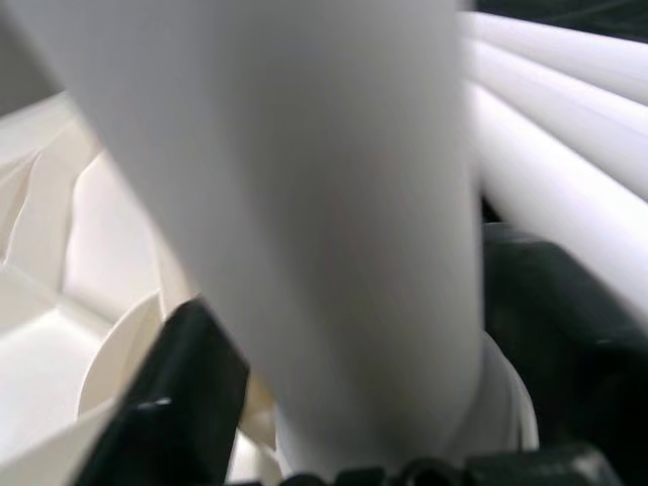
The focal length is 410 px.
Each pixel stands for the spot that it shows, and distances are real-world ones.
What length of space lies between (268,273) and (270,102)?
2.0cm

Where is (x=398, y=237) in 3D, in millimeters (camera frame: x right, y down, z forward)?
(8, 0, 47)

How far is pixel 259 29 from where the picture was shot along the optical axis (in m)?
0.033

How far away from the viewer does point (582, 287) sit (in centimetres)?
6.1

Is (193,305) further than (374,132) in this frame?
Yes

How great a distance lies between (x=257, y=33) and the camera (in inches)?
1.32

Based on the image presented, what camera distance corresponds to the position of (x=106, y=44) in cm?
3.6

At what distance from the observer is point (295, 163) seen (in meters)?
0.039

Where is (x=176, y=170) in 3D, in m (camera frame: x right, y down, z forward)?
(-0.015, -0.007, 0.042)

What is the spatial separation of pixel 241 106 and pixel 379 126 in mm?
13

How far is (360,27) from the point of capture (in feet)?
0.117

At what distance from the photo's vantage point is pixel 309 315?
0.054 m

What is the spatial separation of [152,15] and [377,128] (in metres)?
0.022

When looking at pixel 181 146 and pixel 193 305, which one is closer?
pixel 181 146

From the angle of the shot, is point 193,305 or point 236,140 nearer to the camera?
point 236,140

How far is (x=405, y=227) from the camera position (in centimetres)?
4.7
